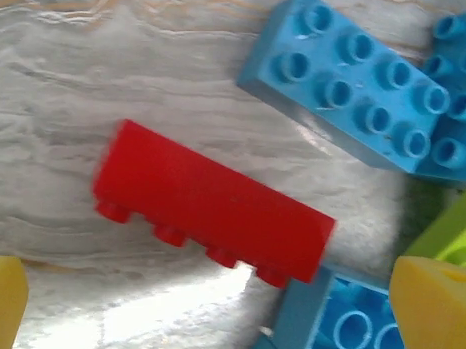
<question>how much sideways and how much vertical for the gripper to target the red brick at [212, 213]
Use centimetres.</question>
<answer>0.1 cm to the right / 1.1 cm up</answer>
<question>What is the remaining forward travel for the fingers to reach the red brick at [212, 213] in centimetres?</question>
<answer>1.1 cm</answer>
